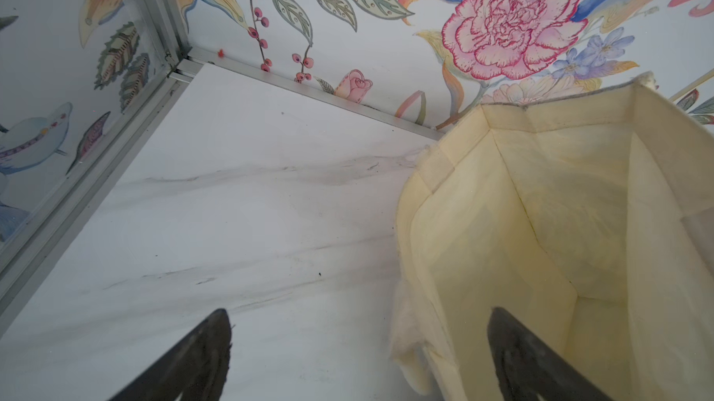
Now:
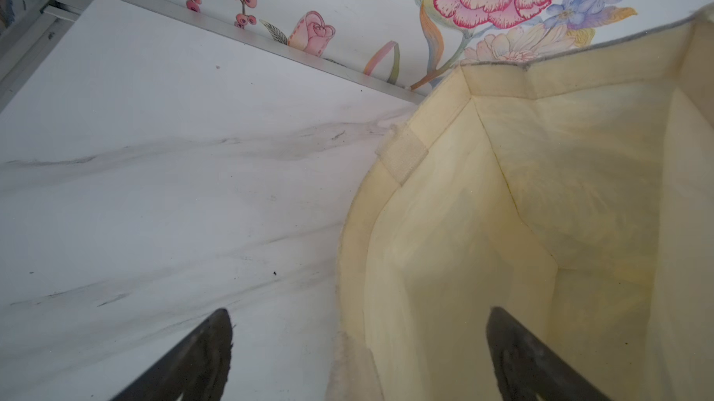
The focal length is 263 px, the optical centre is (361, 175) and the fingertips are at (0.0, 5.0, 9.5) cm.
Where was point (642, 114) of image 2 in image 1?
[615, 149]
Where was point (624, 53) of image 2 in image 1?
[593, 102]
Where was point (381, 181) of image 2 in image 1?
[418, 187]
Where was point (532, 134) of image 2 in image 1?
[538, 162]
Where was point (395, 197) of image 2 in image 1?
[427, 202]
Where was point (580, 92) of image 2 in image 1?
[567, 129]
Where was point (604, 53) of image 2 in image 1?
[578, 102]
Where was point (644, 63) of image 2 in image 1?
[607, 110]
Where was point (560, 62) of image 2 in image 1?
[548, 106]
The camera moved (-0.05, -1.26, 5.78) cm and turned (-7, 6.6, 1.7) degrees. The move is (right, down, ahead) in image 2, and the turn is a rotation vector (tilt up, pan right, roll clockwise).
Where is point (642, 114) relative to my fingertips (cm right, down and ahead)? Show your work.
In image 1: (615, 149)
Lens distortion: small
Without the rotation = (615, 149) rotated by (7, -6.6, -1.7) degrees = (565, 113)
Disparity in x = 565 - 642 = -77 px
Pixels from centre = 565 - 361 = 204 px
Depth = (focal length · move right - pixels from centre · move ahead) / disparity = (263 · (-0.05) - 204 · 5.78) / (-77) = (-13.15 - 1179.12) / (-77) = -1192.27 / (-77) = 15.5 cm
Right of the camera ≈ 16.7 cm
Down from the camera ≈ -3.4 cm
Offset = (right, down, depth) - fingertips = (16.7, -3.4, 15.5) - (0.0, 5.0, 9.5) = (16.7, -8.4, 6.0) cm
Between the fingers? no
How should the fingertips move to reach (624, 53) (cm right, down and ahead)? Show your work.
In image 1: (593, 102)
Lens distortion: small
Without the rotation = (593, 102) rotated by (7, -6.6, -1.7) degrees = (549, 68)
Disparity in x = 549 - 624 = -75 px
Pixels from centre = 549 - 361 = 188 px
Depth = (focal length · move right - pixels from centre · move ahead) / disparity = (263 · (-0.05) - 188 · 5.78) / (-75) = (-13.15 - 1086.64) / (-75) = -1099.79 / (-75) = 14.7 cm
Right of the camera ≈ 14.9 cm
Down from the camera ≈ -6.4 cm
Offset = (right, down, depth) - fingertips = (14.9, -6.4, 14.7) - (0.0, 5.0, 9.5) = (14.9, -11.4, 5.2) cm
Between the fingers? no
